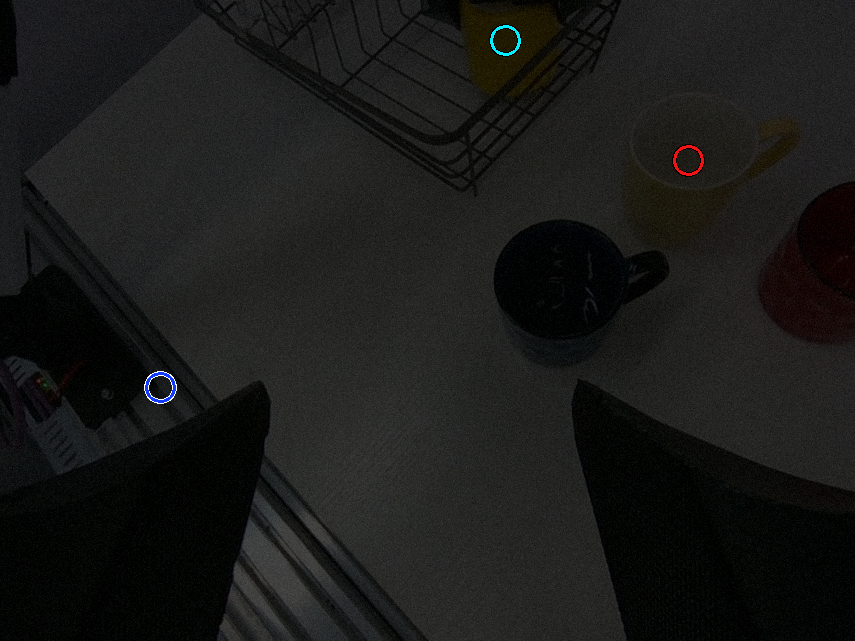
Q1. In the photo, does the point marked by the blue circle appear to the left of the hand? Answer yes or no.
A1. yes

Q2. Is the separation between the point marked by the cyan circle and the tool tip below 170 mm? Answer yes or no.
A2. no

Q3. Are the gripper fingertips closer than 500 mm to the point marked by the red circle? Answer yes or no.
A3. yes

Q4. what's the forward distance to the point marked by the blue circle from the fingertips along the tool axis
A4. 189 mm

